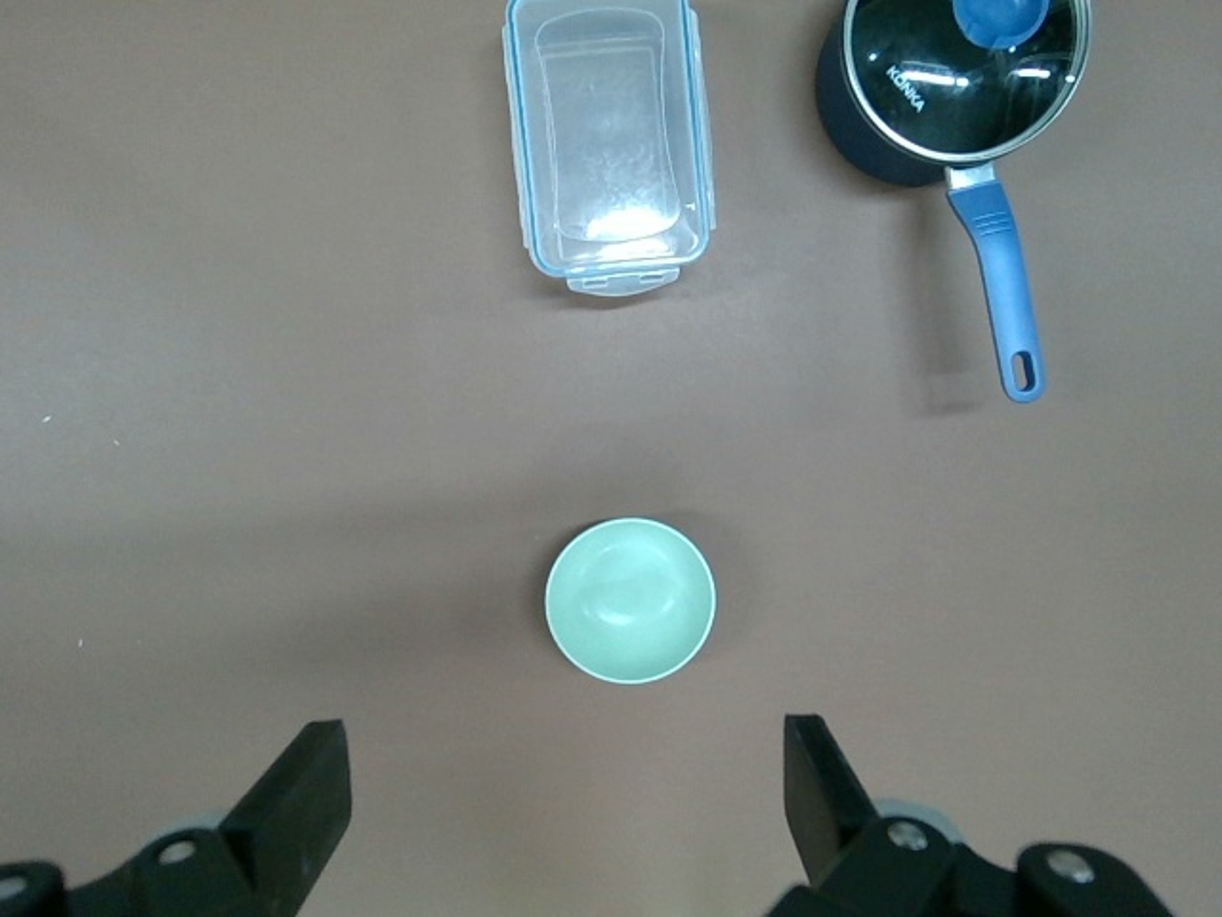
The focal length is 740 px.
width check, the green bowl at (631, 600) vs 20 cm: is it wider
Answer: No.
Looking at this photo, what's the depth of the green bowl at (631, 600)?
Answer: Approximately 62.2 cm.
